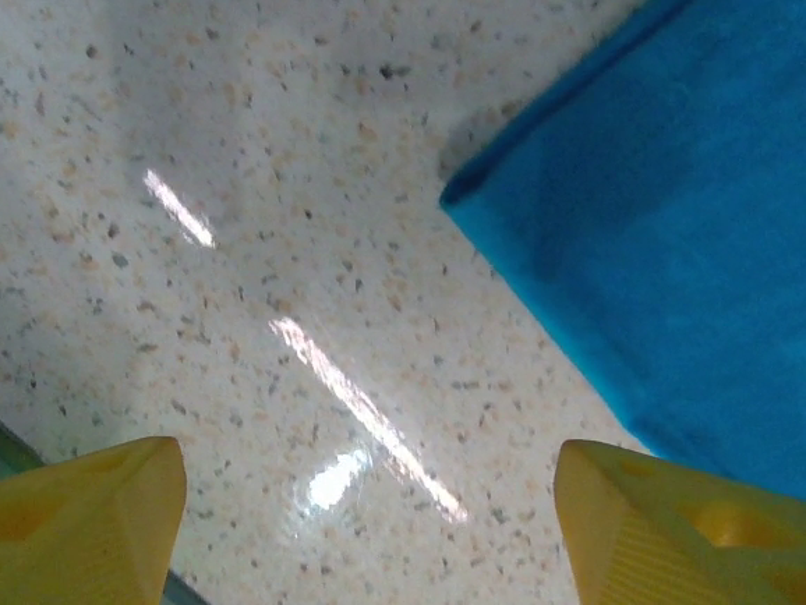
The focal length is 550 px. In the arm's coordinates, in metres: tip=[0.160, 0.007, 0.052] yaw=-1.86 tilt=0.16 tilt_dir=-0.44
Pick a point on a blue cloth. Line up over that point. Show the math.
Blue cloth: at (636, 204)
Where the gripper would land: (363, 352)
Offset right in the picture ≈ 0.061 m
Offset up in the picture ≈ 0.038 m
Picture right, in the arm's axes = (cos(yaw), sin(yaw)) = (cos(-1.86), sin(-1.86)) = (-0.285, -0.958)
Picture up, in the arm's axes = (-sin(yaw), cos(yaw)) = (0.958, -0.285)
Move = offset right × picture right + offset up × picture up = 0.061 × (-0.285, -0.958) + 0.038 × (0.958, -0.285) = (0.019, -0.069) m
New position = tip + move = (0.160, 0.007) + (0.019, -0.069) = (0.179, -0.062) m
Distance to move = √(0.019² + (-0.069)²) = 0.072 m
Lined up already (within 0.02 m)? 0.072 ≥ 0.02, so no
